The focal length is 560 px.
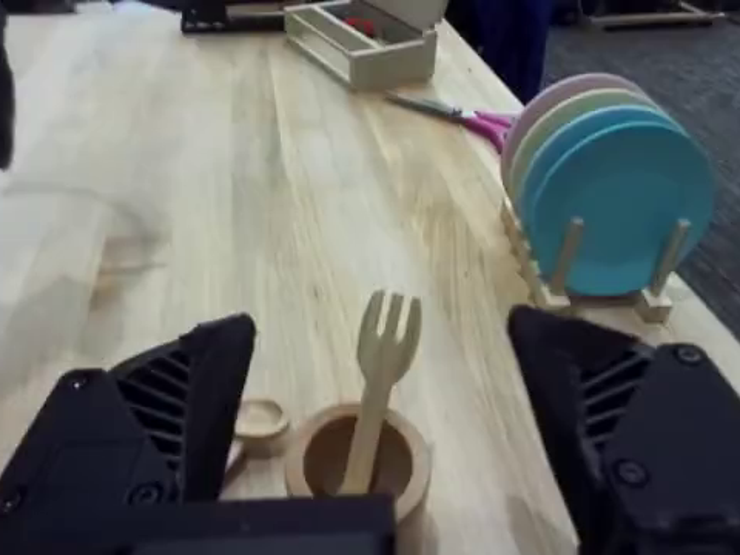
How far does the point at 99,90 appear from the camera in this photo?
2.005 ft

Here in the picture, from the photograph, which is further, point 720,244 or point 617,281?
point 720,244

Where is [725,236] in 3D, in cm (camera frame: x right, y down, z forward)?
(120.9, -13.9, 189.5)

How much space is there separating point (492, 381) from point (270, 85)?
1.490ft

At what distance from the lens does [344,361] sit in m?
0.34

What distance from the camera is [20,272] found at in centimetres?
38.8

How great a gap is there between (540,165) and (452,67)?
0.41 m

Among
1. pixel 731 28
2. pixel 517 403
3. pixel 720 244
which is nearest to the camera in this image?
pixel 517 403

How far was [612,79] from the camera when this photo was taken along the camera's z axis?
0.36m

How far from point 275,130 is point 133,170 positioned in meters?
0.14

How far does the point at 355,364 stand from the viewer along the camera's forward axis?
33.7 centimetres

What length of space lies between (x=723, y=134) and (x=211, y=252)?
2725 mm

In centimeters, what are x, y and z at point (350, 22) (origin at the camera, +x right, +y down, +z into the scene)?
(-2.4, -31.9, 70.0)

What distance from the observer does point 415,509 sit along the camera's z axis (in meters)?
0.21

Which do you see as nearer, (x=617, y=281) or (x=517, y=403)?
(x=517, y=403)

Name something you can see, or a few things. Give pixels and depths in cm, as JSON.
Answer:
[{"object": "plate rack", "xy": [561, 265], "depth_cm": 34.6}, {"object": "fork", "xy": [378, 386], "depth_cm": 22.9}]

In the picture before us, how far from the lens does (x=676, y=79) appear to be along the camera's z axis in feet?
9.59

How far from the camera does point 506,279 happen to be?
398 mm
